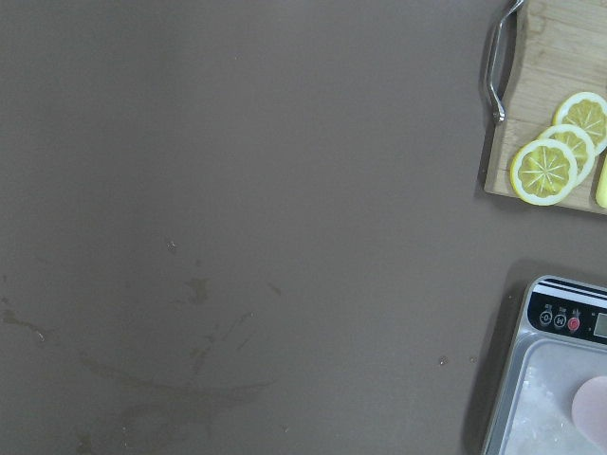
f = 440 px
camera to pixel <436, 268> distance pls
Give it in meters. 0.400 m from the camera.
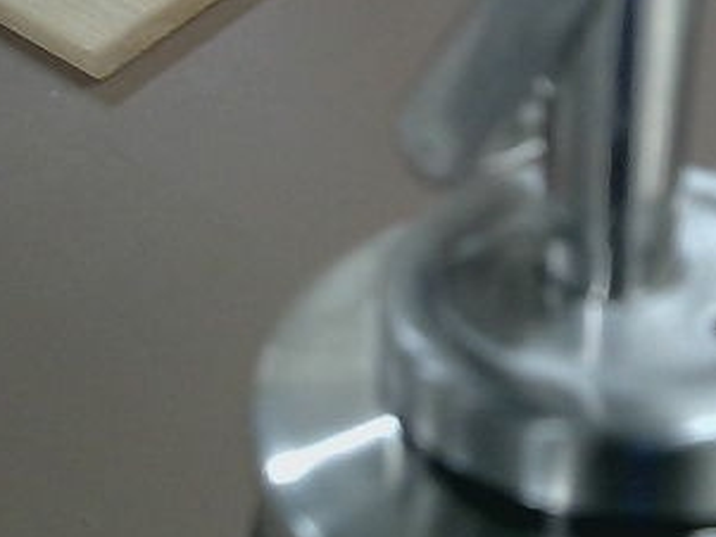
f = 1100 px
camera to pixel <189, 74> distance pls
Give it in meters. 0.525 m from the camera.
